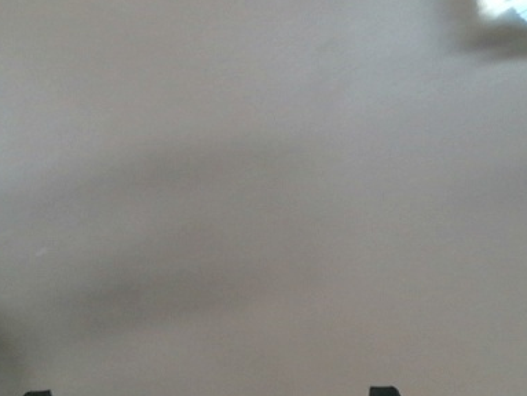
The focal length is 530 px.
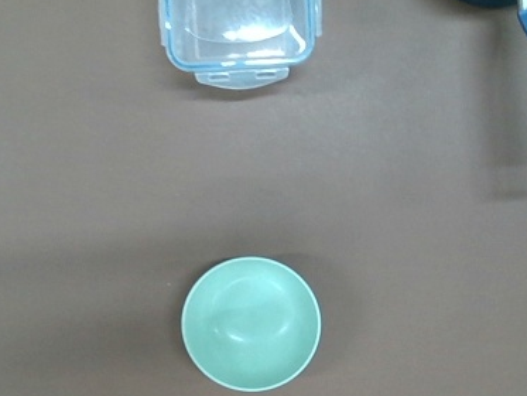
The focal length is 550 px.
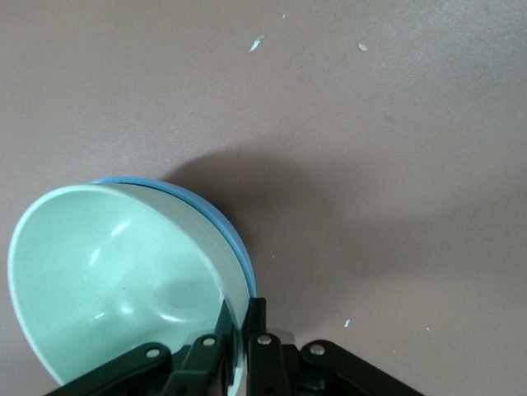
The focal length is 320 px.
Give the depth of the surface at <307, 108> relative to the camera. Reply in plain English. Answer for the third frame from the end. It's 41.0 cm away.
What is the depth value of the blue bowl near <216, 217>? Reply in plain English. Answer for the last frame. I'd say 15.7 cm.
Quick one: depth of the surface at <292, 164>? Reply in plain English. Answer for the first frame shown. Its depth is about 41.9 cm.
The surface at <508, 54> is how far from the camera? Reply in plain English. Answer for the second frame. I'd estimate 55.4 cm.
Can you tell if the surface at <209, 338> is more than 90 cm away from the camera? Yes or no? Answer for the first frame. No.
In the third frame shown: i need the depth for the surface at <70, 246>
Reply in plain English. Maybe 16.0 cm.
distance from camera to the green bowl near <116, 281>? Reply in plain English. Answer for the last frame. It's 18.2 cm away.
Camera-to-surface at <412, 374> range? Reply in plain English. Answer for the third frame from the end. Depth: 44.7 cm.
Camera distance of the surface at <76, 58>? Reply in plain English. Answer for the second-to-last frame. The surface at <76, 58> sits about 55.5 cm away.
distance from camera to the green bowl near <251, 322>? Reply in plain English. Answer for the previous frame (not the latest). I'd say 56.7 cm.
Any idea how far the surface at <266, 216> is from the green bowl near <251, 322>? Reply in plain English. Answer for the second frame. They're about 11.2 cm apart.
